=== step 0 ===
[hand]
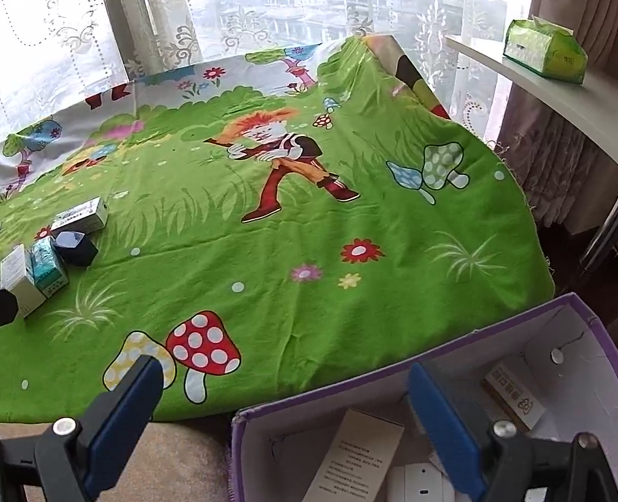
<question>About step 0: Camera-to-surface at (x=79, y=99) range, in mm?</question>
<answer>Around 537 millimeters</answer>
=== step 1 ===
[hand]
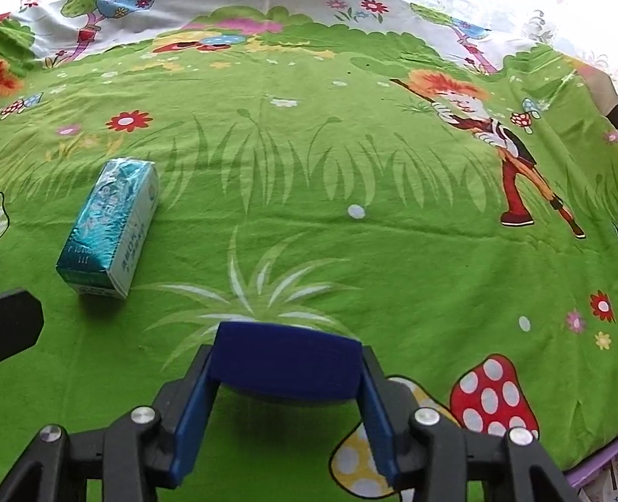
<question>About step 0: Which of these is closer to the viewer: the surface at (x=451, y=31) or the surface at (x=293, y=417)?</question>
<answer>The surface at (x=293, y=417)</answer>
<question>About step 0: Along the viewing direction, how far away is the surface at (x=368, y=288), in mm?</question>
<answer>Around 249 millimeters</answer>
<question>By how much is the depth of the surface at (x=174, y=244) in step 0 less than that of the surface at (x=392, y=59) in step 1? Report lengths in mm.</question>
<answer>59 millimeters</answer>
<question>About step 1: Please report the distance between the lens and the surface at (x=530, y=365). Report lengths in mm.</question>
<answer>Around 147 millimeters</answer>
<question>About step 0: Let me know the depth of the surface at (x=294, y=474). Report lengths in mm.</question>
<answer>Around 242 millimeters</answer>
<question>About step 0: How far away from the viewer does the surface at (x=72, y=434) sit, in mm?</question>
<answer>Around 57 millimeters</answer>
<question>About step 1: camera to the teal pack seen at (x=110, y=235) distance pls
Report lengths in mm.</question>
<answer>Around 127 millimeters</answer>
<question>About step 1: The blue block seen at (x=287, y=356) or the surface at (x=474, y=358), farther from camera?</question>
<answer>The surface at (x=474, y=358)</answer>
